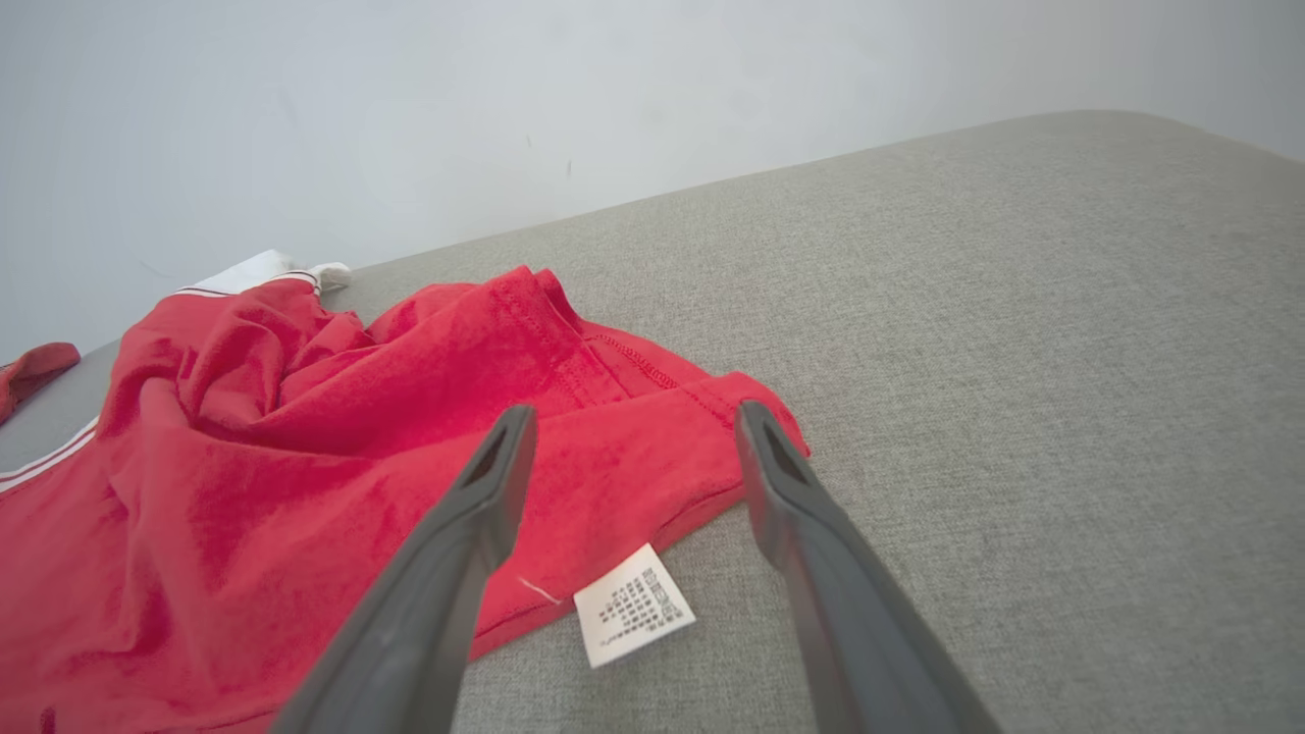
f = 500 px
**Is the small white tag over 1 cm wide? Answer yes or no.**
yes

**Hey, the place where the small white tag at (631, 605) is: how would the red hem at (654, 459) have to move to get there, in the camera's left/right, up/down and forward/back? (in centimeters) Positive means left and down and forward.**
[1, 4, -3]

